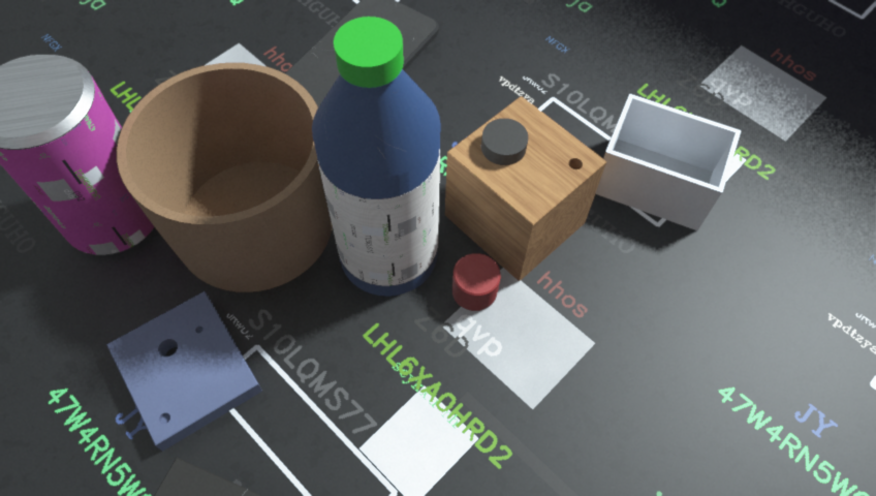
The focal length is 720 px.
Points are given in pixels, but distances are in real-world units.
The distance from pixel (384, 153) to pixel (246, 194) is 18.9 centimetres.
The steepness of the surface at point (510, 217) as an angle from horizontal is 90°.
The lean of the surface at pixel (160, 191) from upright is 3°.
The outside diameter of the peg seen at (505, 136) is 2.7 centimetres.
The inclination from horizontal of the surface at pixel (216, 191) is 0°.
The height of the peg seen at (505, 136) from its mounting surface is 1.1 centimetres.
